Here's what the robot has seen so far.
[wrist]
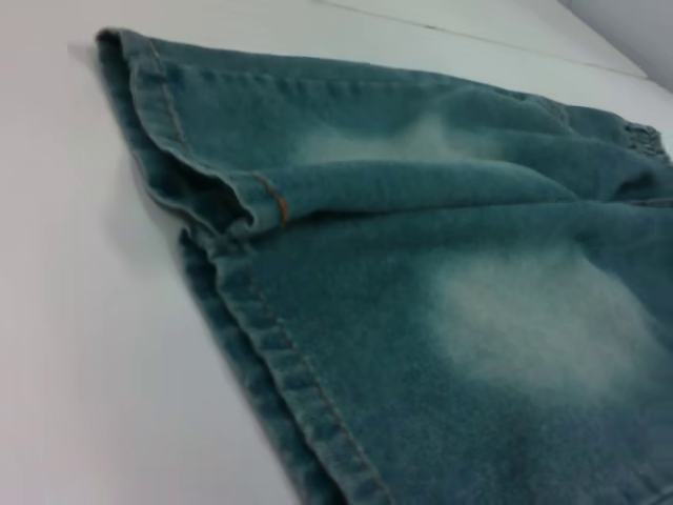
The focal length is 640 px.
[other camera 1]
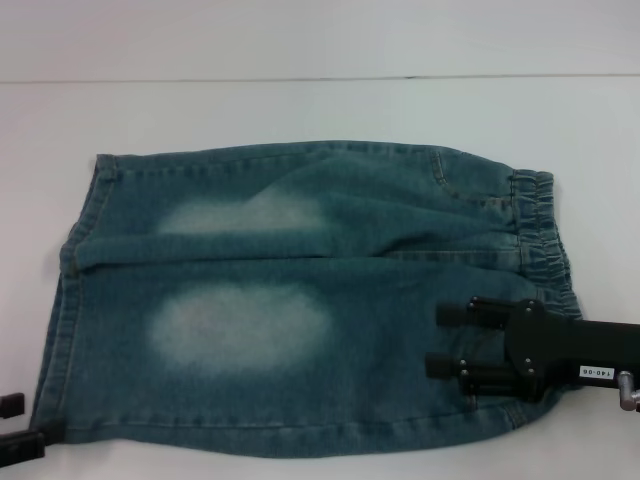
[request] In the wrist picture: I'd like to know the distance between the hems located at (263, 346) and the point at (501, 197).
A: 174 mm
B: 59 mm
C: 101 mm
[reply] A: 174 mm
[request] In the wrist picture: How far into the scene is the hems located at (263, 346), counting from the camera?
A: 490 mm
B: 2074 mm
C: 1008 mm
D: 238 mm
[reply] D: 238 mm
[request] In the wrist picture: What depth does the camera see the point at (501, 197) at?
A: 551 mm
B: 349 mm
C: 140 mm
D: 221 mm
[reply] B: 349 mm
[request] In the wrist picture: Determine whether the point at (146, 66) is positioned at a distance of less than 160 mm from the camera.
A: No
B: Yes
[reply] A: No
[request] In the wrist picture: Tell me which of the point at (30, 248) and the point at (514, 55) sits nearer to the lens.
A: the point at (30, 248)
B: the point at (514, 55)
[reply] A: the point at (30, 248)
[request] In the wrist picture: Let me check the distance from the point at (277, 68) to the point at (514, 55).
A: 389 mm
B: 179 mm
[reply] A: 389 mm
